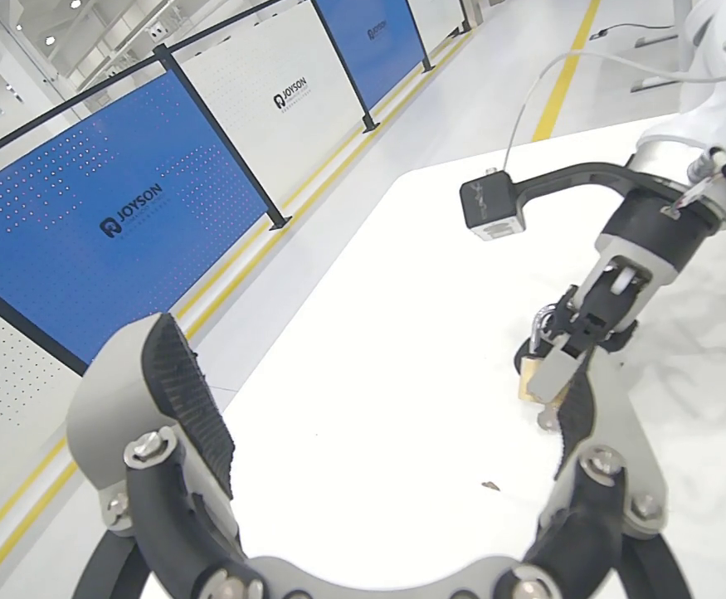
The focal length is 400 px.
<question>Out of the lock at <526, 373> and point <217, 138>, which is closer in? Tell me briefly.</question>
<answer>Pretty sure it's the lock at <526, 373>.</answer>
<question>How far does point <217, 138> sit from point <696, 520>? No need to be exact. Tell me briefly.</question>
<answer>Around 9 feet, point to point.</answer>
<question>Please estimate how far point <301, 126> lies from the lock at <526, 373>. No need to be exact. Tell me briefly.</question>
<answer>Roughly 10 feet in a straight line.</answer>
